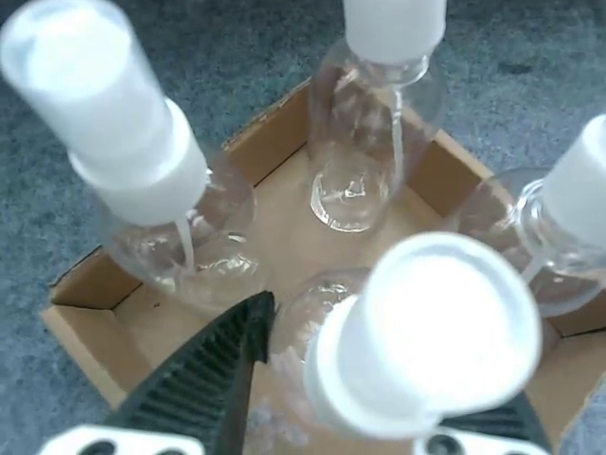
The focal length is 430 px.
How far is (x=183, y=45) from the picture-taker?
0.229 metres

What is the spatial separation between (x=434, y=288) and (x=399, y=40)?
64 mm

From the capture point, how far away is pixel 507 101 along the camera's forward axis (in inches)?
8.96

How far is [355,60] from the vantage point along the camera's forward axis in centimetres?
10.7

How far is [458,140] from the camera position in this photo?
0.720ft

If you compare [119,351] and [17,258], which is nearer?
[119,351]

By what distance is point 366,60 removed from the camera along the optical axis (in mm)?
102

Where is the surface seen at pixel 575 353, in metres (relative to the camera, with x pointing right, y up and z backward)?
(0.105, -0.050, -0.171)

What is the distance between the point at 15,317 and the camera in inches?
7.20

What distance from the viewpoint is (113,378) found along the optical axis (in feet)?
0.458

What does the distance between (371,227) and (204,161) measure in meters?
0.116

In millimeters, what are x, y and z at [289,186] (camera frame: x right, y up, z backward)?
(-12, 20, -204)

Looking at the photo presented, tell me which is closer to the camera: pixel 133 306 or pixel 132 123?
pixel 132 123

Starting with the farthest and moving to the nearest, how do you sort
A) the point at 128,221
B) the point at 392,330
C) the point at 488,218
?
the point at 488,218 > the point at 128,221 > the point at 392,330

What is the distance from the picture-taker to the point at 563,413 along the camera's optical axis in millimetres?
148

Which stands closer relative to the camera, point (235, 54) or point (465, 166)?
point (465, 166)

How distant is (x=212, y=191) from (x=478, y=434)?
7.3 cm

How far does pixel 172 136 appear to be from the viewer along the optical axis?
78mm

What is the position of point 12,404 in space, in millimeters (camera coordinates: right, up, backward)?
(-122, -72, -172)

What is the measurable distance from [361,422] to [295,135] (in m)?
0.153

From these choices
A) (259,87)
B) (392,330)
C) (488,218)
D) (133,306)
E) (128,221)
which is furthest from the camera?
(259,87)

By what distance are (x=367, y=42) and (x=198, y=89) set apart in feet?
0.480

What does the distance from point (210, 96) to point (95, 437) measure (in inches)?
7.33
